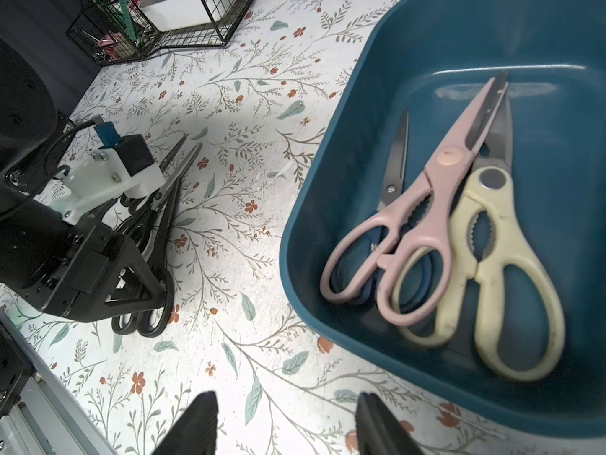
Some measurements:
[INFO] sideways offset of the black-handled scissors at (160, 209) from fingertips (inches; positive means right): -6.1
